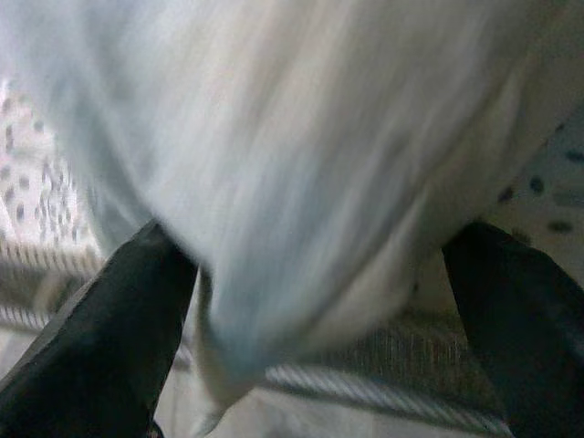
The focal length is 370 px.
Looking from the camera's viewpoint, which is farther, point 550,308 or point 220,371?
point 220,371

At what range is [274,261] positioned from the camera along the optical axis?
0.063m

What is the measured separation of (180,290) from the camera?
2.75 inches

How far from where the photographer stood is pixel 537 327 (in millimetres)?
63

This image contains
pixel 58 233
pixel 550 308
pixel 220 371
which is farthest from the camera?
pixel 58 233

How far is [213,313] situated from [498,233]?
0.060 metres

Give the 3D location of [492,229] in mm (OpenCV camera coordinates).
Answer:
(41, 3, 76)

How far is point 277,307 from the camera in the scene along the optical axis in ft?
0.218

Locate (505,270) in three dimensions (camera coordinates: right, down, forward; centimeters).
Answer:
(4.1, 1.1, 7.1)

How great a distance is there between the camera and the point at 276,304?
0.217 feet

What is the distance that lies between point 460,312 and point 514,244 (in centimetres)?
1.8

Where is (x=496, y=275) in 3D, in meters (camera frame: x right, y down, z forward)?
(0.041, 0.012, 0.073)

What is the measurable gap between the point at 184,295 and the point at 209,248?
0.038 ft

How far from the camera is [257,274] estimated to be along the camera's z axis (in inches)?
2.53

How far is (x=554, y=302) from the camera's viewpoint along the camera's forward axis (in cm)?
6.2

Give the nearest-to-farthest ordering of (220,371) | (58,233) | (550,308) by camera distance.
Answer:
(550,308) → (220,371) → (58,233)

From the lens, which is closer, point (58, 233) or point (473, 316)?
point (473, 316)

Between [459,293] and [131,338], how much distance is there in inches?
2.59

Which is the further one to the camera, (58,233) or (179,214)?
(58,233)

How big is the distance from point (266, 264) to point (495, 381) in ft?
0.174

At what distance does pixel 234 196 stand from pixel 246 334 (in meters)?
0.028

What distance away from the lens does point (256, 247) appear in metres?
0.063

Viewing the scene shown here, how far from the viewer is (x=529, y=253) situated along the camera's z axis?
0.073 meters
